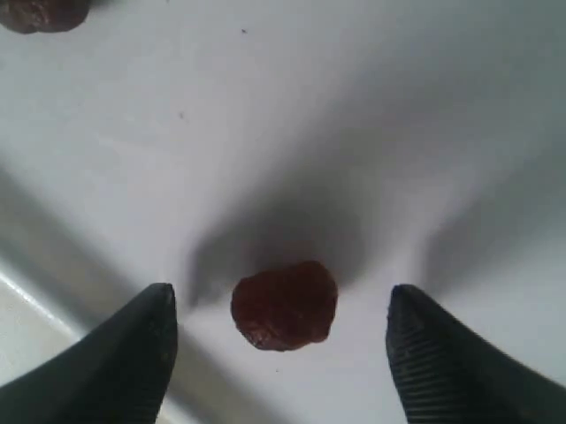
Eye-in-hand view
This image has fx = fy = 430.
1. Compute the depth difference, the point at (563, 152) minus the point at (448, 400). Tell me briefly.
by 4.5 cm
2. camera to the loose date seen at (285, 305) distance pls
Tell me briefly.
Maybe 11.0 cm.
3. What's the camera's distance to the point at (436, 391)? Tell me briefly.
Somewhere near 8.9 cm.
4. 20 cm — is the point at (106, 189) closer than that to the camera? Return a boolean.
true
